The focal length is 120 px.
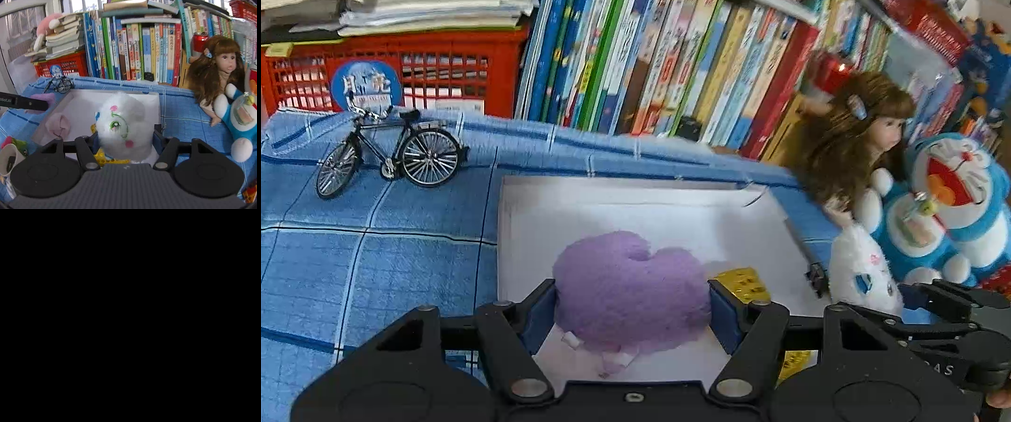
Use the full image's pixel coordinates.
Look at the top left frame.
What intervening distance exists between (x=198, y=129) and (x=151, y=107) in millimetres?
139

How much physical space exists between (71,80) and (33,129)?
275 millimetres

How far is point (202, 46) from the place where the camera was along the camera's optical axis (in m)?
0.284

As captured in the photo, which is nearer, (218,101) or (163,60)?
(218,101)

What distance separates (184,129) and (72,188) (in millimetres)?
280

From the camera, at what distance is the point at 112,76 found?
19.51 inches

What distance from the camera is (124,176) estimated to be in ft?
0.160

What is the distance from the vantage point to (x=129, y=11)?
32.3cm

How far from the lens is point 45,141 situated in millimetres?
247

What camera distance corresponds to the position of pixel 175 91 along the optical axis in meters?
0.390

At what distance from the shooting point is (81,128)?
0.939 feet

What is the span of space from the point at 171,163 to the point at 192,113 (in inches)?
11.53

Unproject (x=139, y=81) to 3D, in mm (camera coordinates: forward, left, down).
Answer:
(479, -50, -88)

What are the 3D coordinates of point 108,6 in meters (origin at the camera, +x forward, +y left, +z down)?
(0.334, 0.068, -0.355)

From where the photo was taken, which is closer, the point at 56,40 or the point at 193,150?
the point at 193,150

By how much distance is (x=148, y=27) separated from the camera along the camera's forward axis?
14.16 inches

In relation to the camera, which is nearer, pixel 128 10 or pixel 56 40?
pixel 128 10
